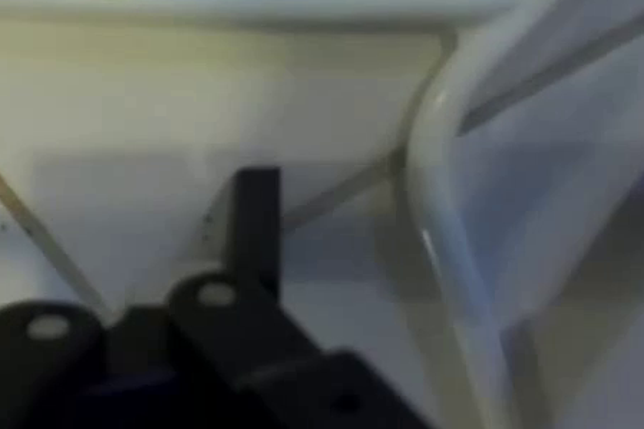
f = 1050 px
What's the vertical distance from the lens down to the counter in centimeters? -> 14.5
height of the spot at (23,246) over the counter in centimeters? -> 0.0
